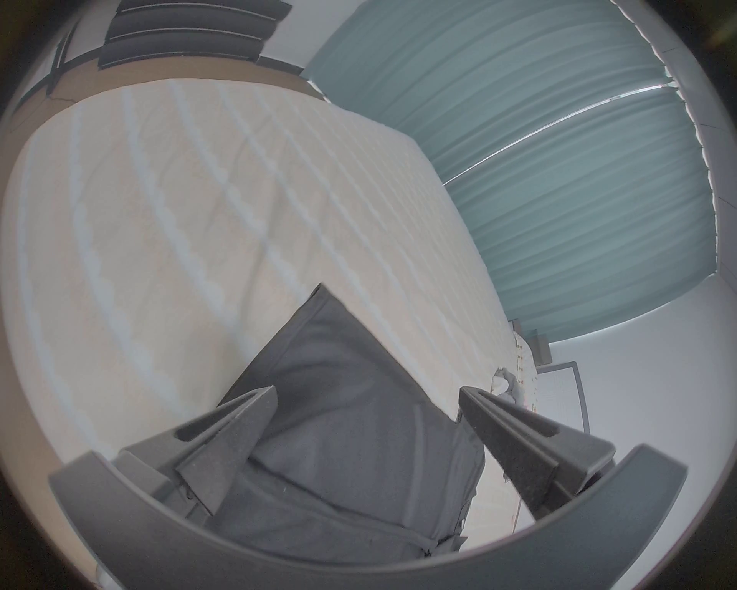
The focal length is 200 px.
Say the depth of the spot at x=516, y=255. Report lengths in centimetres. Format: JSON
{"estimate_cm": 128.1}

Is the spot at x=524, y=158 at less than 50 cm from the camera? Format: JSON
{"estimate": false}

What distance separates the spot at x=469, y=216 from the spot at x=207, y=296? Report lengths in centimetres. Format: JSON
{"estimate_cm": 155.9}

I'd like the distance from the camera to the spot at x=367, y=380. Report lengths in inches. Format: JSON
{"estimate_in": 9.0}

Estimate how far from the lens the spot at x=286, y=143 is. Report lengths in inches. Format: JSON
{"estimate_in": 10.1}

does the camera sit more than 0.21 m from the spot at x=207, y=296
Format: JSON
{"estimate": false}

